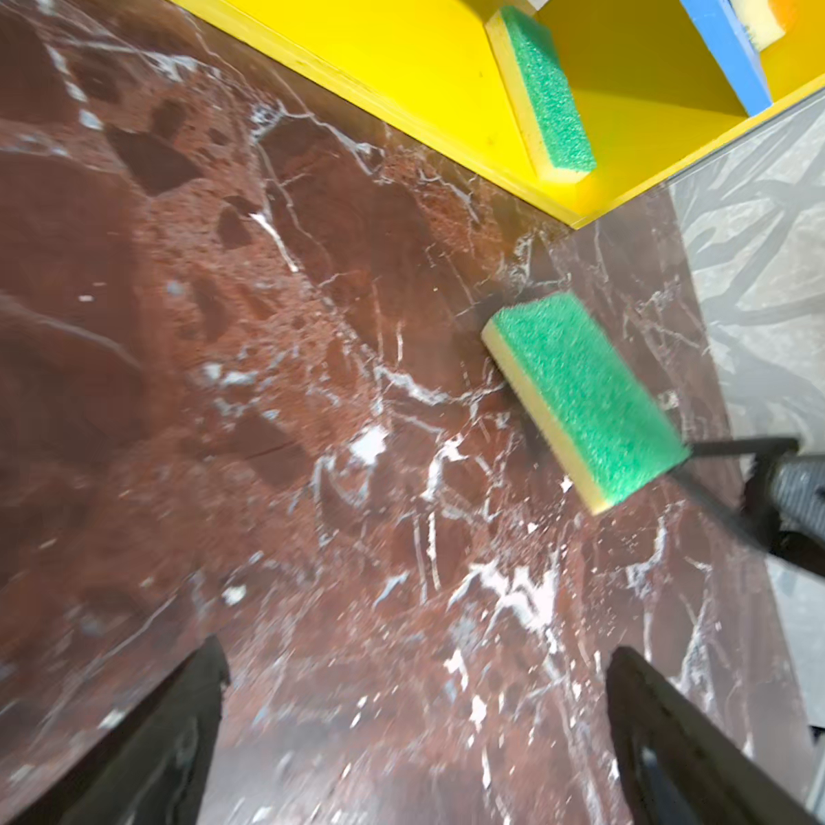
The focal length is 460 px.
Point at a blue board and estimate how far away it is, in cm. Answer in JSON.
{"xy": [729, 58], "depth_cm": 25.6}
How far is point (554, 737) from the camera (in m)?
0.241
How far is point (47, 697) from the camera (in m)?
0.120
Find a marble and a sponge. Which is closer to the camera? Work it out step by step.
Marble: at (137, 410), depth ≈ 14.9 cm
Sponge: at (610, 434), depth ≈ 24.9 cm
Compare the depths: 14.9 < 24.9
Closer: marble
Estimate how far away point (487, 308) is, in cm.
29.0
